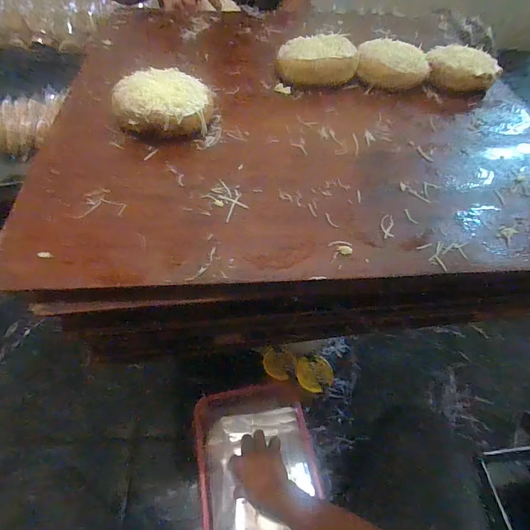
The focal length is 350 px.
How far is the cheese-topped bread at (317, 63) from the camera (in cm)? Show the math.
Edges: (275, 60), (358, 60)
Actual size ≈ 10.6 cm
Apparent size = 358 − 275 = 83 px
Distance from the camera = focal length × actual size ÷ apparent size = 350 × 10.6 ÷ 83 = 44.7 cm
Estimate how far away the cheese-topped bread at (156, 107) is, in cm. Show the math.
Edges: (111, 102), (213, 102)
Actual size ≈ 10.7 cm
Apparent size = 213 − 111 = 102 px
Distance from the camera = focal length × actual size ÷ apparent size = 350 × 10.7 ÷ 102 = 36.7 cm
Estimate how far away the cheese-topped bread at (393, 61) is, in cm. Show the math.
Edges: (356, 68), (430, 68)
Actual size ≈ 9.6 cm
Apparent size = 430 − 356 = 74 px
Distance from the camera = focal length × actual size ÷ apparent size = 350 × 9.6 ÷ 74 = 45.4 cm
